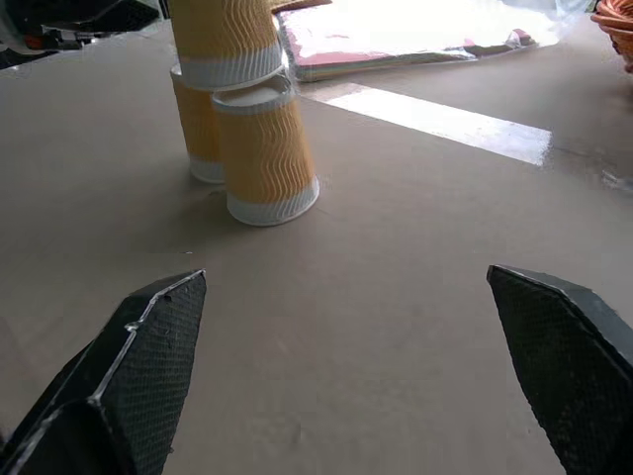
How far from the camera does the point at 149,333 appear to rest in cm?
7.0

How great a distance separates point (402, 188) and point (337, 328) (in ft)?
0.429

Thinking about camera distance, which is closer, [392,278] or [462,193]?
[392,278]

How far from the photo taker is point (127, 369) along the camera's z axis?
0.205 ft

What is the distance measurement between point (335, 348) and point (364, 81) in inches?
13.29

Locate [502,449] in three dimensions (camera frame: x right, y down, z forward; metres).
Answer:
(0.077, 0.085, 0.155)

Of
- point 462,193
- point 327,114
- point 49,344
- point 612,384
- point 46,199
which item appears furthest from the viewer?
point 327,114

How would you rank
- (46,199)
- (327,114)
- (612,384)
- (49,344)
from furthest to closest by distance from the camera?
(327,114) → (46,199) → (49,344) → (612,384)

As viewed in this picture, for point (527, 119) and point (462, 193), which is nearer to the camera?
point (462, 193)

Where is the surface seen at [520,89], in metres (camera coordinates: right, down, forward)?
(0.207, -0.149, 0.384)

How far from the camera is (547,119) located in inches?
13.29

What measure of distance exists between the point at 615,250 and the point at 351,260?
153 millimetres

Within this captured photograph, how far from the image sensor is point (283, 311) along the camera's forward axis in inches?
8.75

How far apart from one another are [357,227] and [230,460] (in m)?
0.158

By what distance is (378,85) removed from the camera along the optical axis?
1.409 feet

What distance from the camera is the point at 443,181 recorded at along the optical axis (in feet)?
0.963

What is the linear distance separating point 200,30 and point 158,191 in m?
0.148

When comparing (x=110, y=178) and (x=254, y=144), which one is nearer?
(x=254, y=144)

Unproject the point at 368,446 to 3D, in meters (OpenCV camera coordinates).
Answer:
(0.024, 0.088, 0.165)

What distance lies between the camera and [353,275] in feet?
0.775

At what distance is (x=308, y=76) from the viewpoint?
444 millimetres

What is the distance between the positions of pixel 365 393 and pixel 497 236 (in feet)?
0.438

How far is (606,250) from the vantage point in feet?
0.735
